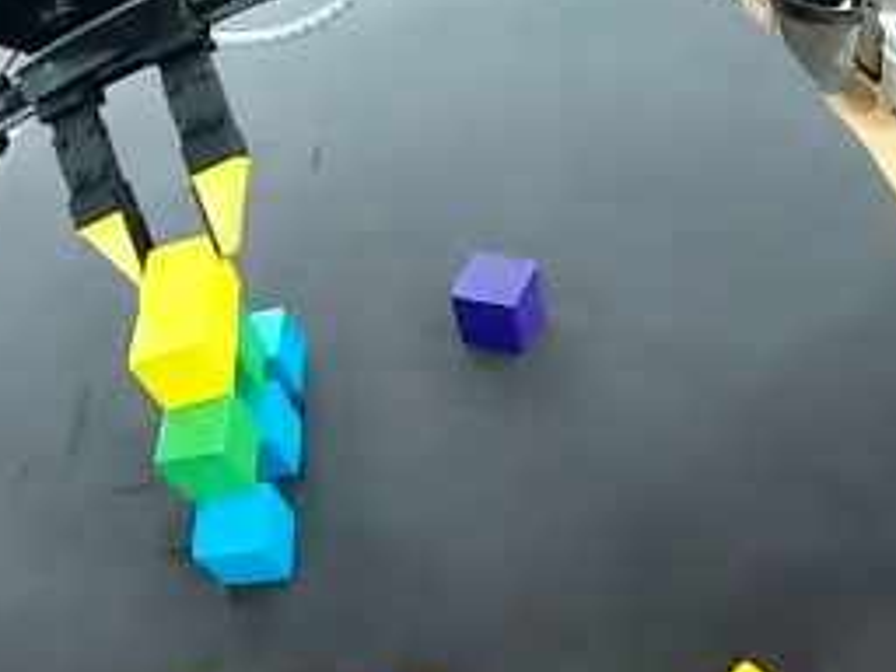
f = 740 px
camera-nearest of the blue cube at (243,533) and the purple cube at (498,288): The blue cube
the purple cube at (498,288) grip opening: 3.8 cm
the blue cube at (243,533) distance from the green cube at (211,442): 3.7 cm
